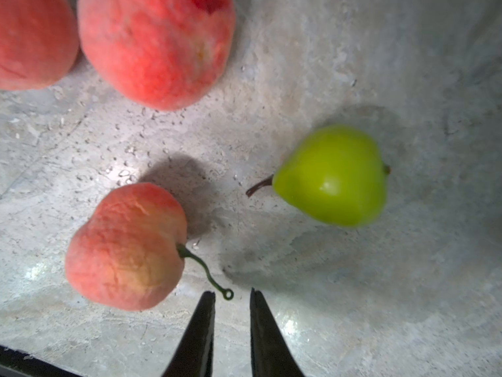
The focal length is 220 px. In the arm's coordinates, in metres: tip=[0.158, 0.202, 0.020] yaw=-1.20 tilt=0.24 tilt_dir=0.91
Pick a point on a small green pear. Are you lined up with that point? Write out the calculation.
Small green pear: pixel (330, 180)
Spot straight below the gripper: (232, 277)
Offset right in the picture ≈ 0.032 m
Offset up in the picture ≈ 0.055 m
Picture right, in the arm's axes = (cos(yaw), sin(yaw)) = (cos(-1.20), sin(-1.20)) = (0.362, -0.932)
Picture up, in the arm's axes = (-sin(yaw), cos(yaw)) = (0.932, 0.362)
Move = offset right * picture right + offset up * picture up = 0.032 * (0.362, -0.932) + 0.055 * (0.932, 0.362) = (0.063, -0.010) m
Goal = tip + move = (0.158, 0.202) + (0.063, -0.010) = (0.221, 0.192) m
Distance to move = sqrt(0.063^2 + (-0.010)^2) = 0.064 m
Lined up (within 0.02 m)? 0.064 >= 0.02, so no
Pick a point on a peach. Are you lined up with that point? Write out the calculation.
Peach: pixel (157, 30)
Spot straight below the gripper: (232, 277)
Offset right in the picture ≈ -0.013 m
Offset up in the picture ≈ 0.091 m
Picture right, in the arm's axes = (cos(yaw), sin(yaw)) = (cos(-1.20), sin(-1.20)) = (0.362, -0.932)
Picture up, in the arm's axes = (-sin(yaw), cos(yaw)) = (0.932, 0.362)
Move = offset right * picture right + offset up * picture up = -0.013 * (0.362, -0.932) + 0.091 * (0.932, 0.362) = (0.080, 0.045) m
Goal = tip + move = (0.158, 0.202) + (0.080, 0.045) = (0.238, 0.247) m
Distance to move = sqrt(0.080^2 + 0.045^2) = 0.092 m
Lined up (within 0.02 m)? 0.092 >= 0.02, so no
